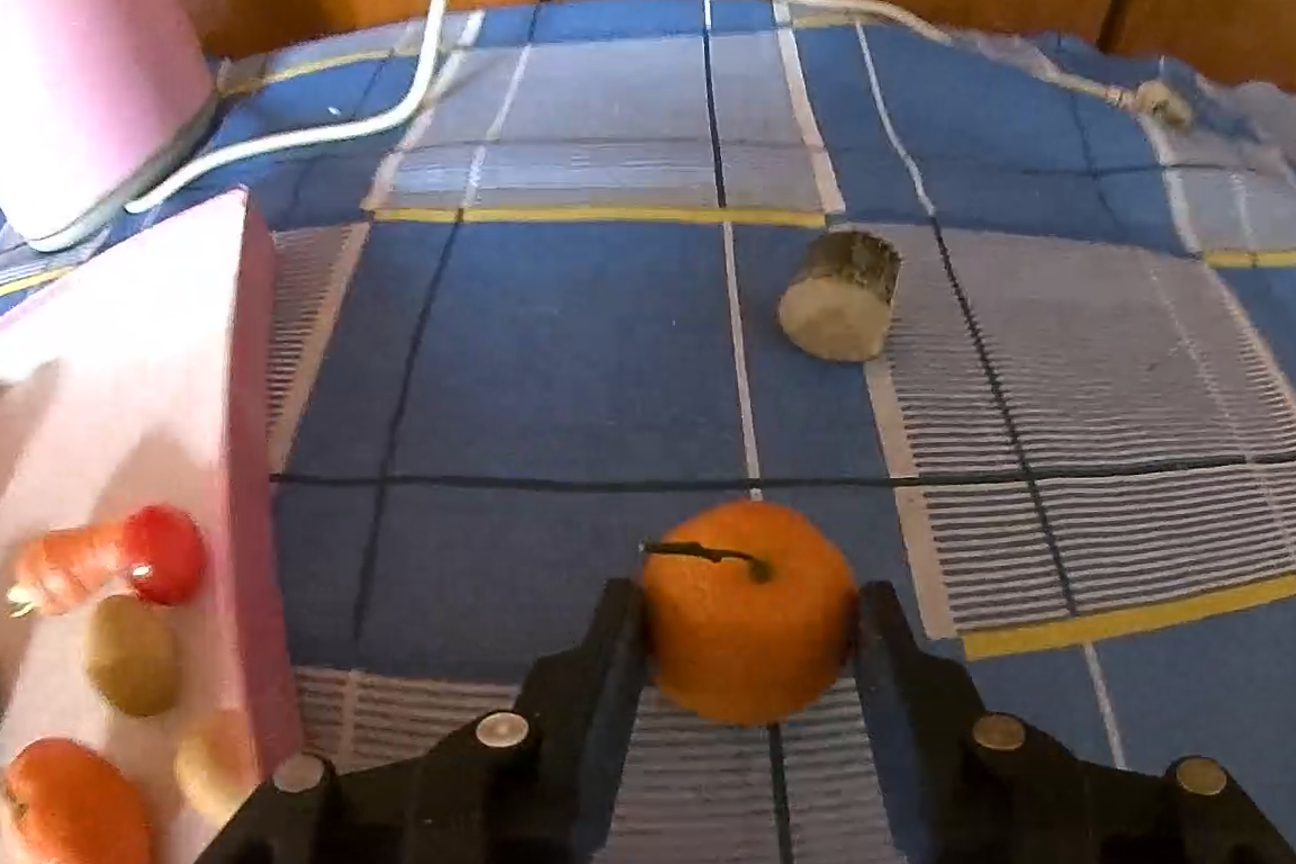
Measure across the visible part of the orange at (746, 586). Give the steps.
Physical span ≈ 4.2 cm
Edges: (730, 500), (772, 725)
Span in pixels = √((772 − 730)² + (725 − 500)²) = 229 px
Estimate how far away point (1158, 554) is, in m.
0.166
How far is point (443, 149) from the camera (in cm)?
24.8
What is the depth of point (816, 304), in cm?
18.4
